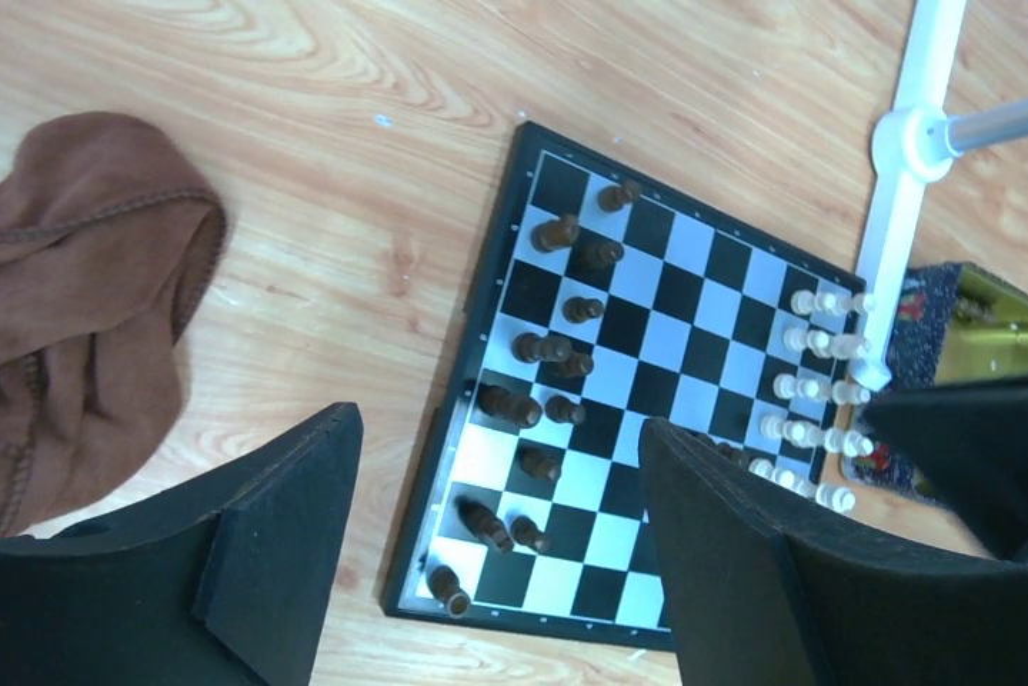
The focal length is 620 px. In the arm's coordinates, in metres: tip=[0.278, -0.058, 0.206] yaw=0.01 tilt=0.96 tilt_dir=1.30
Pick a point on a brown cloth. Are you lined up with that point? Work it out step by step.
Brown cloth: at (50, 267)
Going straight down, the gripper lands at: (366, 391)
Gap right in the image ≈ -0.134 m
Gap up in the image ≈ 0.050 m
Image right, in the arm's axes = (cos(yaw), sin(yaw)) = (cos(0.01), sin(0.01)) = (1.000, 0.010)
Image up, in the arm's axes = (-sin(yaw), cos(yaw)) = (-0.010, 1.000)
Move = gap right · image right + gap up · image up = -0.134 · (1.000, 0.010) + 0.050 · (-0.010, 1.000) = (-0.135, 0.049) m
New position = tip + move = (0.278, -0.058) + (-0.135, 0.049) = (0.143, -0.009) m
Length of the move = √((-0.135)² + 0.049²) = 0.144 m
Lined up (within 0.02 m)? 0.144 ≥ 0.02, so no
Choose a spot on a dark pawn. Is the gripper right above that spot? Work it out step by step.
Dark pawn: at (450, 593)
Going straight down, the gripper lands at: (366, 391)
Gap right in the image ≈ 0.038 m
Gap up in the image ≈ -0.099 m
Image right, in the arm's axes = (cos(yaw), sin(yaw)) = (cos(0.01), sin(0.01)) = (1.000, 0.010)
Image up, in the arm's axes = (-sin(yaw), cos(yaw)) = (-0.010, 1.000)
Move = gap right · image right + gap up · image up = 0.038 · (1.000, 0.010) + (-0.099) · (-0.010, 1.000) = (0.039, -0.099) m
New position = tip + move = (0.278, -0.058) + (0.039, -0.099) = (0.317, -0.157) m
Length of the move = √(0.039² + (-0.099)²) = 0.106 m
Lined up (within 0.02 m)? 0.106 ≥ 0.02, so no
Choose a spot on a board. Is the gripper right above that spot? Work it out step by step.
Board: at (688, 353)
Going straight down, the gripper lands at: (366, 391)
Gap right in the image ≈ 0.197 m
Gap up in the image ≈ 0.026 m
Image right, in the arm's axes = (cos(yaw), sin(yaw)) = (cos(0.01), sin(0.01)) = (1.000, 0.010)
Image up, in the arm's axes = (-sin(yaw), cos(yaw)) = (-0.010, 1.000)
Move = gap right · image right + gap up · image up = 0.197 · (1.000, 0.010) + 0.026 · (-0.010, 1.000) = (0.197, 0.028) m
New position = tip + move = (0.278, -0.058) + (0.197, 0.028) = (0.475, -0.030) m
Length of the move = √(0.197² + 0.028²) = 0.199 m
Lined up (within 0.02 m)? 0.199 ≥ 0.02, so no
